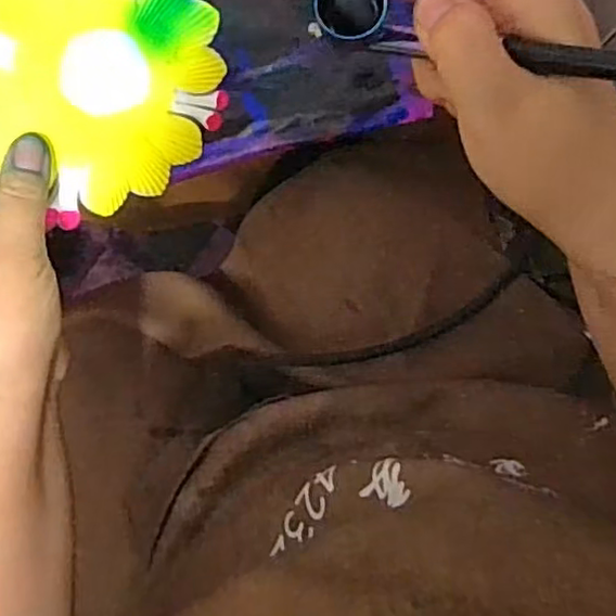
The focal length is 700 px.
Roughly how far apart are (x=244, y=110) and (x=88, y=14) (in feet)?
0.485

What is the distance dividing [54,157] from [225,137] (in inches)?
5.46

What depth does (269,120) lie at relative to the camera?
1.399 feet

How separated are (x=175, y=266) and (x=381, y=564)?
0.752m

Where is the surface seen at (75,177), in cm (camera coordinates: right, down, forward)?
(-10.8, -6.1, 32.0)

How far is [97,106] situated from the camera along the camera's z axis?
31.0cm

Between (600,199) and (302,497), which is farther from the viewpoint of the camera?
(302,497)

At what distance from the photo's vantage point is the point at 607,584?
23.7 centimetres

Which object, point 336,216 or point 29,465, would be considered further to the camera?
point 336,216

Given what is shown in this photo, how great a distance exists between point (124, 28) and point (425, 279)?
0.832 feet

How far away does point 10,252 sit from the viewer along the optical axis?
0.279 m

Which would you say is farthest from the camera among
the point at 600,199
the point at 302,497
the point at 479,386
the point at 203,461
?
the point at 203,461

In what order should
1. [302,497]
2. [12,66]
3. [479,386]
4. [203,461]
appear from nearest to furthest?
[12,66] < [302,497] < [479,386] < [203,461]

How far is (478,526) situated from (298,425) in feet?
0.726

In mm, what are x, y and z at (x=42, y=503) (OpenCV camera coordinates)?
(-111, 80, 310)

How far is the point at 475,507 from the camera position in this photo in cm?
26.6

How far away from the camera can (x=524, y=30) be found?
0.217 meters

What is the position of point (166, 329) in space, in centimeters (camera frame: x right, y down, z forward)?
(-11.1, 1.4, 55.6)

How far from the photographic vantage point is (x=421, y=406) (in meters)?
0.441

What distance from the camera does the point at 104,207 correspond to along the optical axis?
1.096 ft

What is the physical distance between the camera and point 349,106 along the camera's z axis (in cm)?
42.2

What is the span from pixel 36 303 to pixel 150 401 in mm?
280
